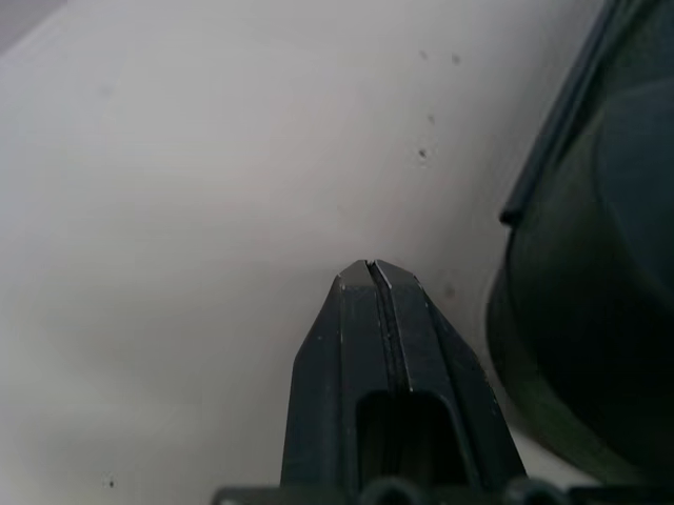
Pixel 475,399 is how far from pixel 410,237? I need it in cm. Number only. Answer: 5.3
Order pixel 190,307 and pixel 343,357 by distance to the camera: which is closest? Answer: pixel 343,357
Depth check: is pixel 475,399 in front of pixel 410,237 from the camera's point of view? Answer: yes
Camera-to-pixel 462,167 range? I need it in cm. Number only. Answer: 11.3
Pixel 412,256 is how far from the camera? I need it in cm. Number only. Answer: 10.5
What's the length of the vector from pixel 452,244 to pixel 343,357? I need it in cm. Number only. Answer: 5.4
Work out how far pixel 412,256 is from pixel 190,307. I need it in cm. Number only. Answer: 5.7
For this image, determine the depth of pixel 452,244. I need it in cm. Number only. Answer: 10.5
